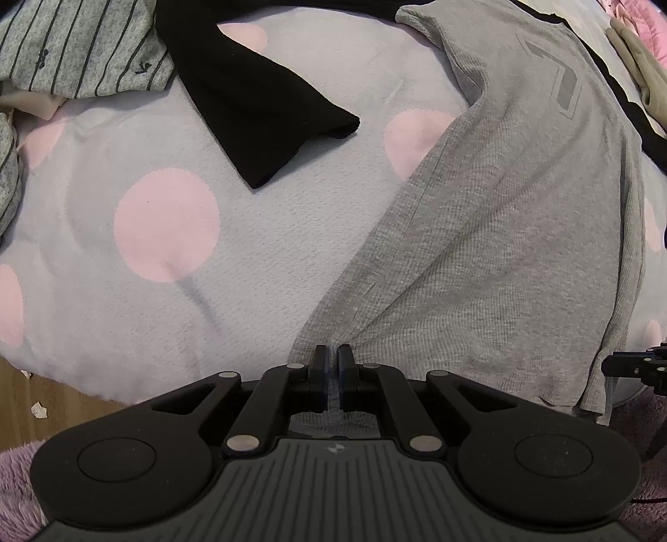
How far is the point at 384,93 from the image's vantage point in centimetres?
19.1

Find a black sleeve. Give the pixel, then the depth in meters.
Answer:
[259, 109], 0.171 meters

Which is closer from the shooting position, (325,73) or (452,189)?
(452,189)

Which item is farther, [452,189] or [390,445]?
[452,189]

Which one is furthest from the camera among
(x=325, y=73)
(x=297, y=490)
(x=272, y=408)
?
(x=325, y=73)

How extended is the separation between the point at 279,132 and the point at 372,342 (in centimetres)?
13.3

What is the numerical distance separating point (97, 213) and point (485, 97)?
294mm

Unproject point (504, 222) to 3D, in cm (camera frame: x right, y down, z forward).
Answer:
(11.1, -3.7, 18.2)

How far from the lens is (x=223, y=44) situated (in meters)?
0.17

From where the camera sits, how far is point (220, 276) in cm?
17.7

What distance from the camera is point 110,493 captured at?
0.04 m

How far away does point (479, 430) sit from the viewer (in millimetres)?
61

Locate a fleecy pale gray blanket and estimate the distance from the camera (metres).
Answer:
(259, 259), 0.180 metres

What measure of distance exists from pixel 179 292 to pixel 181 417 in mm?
127

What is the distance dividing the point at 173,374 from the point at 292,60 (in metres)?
0.24

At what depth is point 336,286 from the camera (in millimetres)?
159

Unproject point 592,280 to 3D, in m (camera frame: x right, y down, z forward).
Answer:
(0.208, 0.001, 0.190)

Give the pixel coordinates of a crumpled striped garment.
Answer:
(79, 54)

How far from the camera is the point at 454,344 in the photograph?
0.17m

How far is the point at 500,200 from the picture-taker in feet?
0.60
